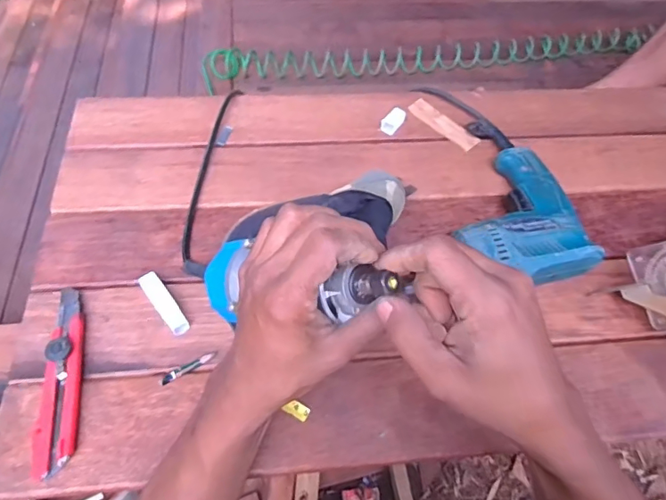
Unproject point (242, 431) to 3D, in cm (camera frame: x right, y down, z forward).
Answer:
(-5.9, 11.8, 33.2)

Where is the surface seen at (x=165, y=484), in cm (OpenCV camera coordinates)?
(-11.6, 16.1, 35.0)

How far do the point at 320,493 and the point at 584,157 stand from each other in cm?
110.0

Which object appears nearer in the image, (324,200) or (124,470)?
(124,470)

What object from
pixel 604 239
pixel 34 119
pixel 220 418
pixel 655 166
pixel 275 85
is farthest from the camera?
pixel 34 119

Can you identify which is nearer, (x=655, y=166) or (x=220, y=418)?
(x=220, y=418)

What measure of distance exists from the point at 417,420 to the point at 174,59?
1381 millimetres

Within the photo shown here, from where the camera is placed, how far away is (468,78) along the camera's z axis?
1334 mm

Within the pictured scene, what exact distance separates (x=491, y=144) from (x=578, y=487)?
427mm

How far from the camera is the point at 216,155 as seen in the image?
59.5cm

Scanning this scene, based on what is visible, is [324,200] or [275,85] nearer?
[324,200]

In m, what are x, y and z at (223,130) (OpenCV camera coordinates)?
(-0.134, -0.146, 0.619)

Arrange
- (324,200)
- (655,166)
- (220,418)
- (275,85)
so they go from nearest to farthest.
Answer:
1. (220,418)
2. (324,200)
3. (655,166)
4. (275,85)

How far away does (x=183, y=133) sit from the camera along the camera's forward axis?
610mm

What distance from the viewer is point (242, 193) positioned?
1.875 feet

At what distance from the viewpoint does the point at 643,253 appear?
0.502 meters

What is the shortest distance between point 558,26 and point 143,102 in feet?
4.272

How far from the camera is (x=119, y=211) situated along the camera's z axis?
543 mm

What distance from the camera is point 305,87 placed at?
1.292 metres

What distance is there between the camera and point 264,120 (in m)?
0.640

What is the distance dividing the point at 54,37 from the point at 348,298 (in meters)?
1.799

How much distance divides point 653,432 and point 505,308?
0.294m

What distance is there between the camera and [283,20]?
142.9 centimetres
